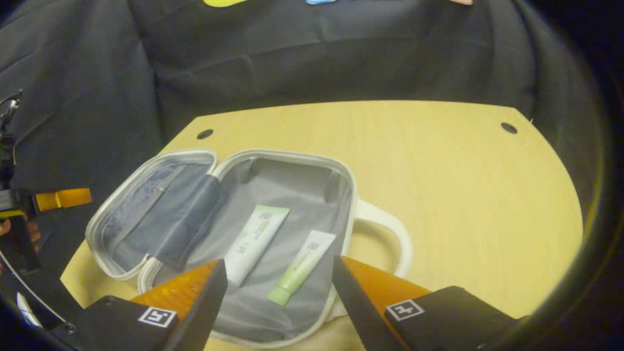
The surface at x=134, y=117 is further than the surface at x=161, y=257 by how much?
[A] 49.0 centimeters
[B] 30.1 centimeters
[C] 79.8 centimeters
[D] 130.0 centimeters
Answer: A
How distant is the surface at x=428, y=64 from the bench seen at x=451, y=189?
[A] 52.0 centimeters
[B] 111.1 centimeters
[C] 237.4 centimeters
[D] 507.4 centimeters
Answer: A
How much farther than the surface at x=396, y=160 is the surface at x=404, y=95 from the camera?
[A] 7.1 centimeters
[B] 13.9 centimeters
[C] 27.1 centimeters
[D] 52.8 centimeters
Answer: C
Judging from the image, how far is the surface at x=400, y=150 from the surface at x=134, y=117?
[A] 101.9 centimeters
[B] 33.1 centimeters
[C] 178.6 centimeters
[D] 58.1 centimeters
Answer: A
